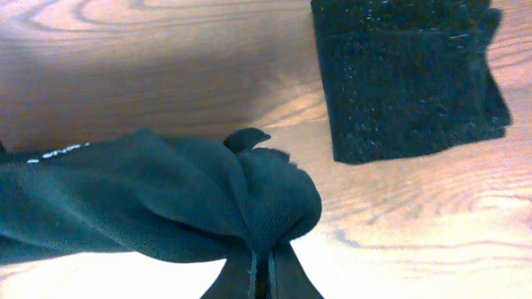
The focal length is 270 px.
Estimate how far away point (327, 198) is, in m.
0.441
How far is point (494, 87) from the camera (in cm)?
39.3
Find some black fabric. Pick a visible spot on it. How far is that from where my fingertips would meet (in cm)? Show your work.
Where the fingertips would meet: at (262, 247), depth: about 9.5 cm
Black fabric: at (414, 99), depth: about 38.2 cm
Forward = object depth - fingertip depth = 38.2 - 9.5 = 28.7 cm
Right of the fingertips: about 21.5 cm
Down from the fingertips: about -10.5 cm
Total distance = sqrt(forward^2 + right^2 + down^2) = sqrt(28.7^2 + 21.5^2 + (-10.5)^2) = 37.4 cm
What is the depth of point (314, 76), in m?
0.449
